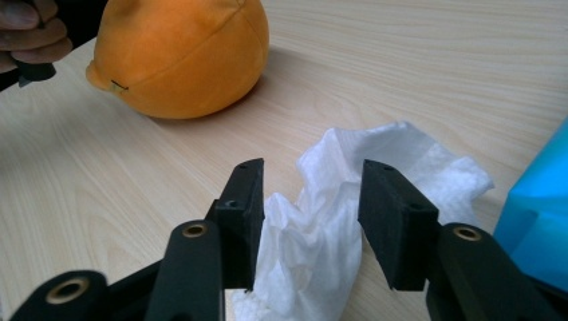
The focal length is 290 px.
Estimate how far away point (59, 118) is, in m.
0.331
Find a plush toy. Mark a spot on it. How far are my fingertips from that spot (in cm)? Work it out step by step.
Where the fingertips would meet: at (306, 177), depth ≈ 11.2 cm
Plush toy: at (178, 62), depth ≈ 19.4 cm
Ahead = object depth − fingertip depth = 19.4 − 11.2 = 8.2 cm
Right of the fingertips ≈ -7.9 cm
Down from the fingertips ≈ -7.2 cm
Distance = √(ahead² + right² + down²) = √(8.2² + (-7.9)² + (-7.2)²) = 13.5 cm
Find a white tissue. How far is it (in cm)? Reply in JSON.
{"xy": [308, 262], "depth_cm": 10.3}
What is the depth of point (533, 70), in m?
0.190
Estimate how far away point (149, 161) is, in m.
0.235
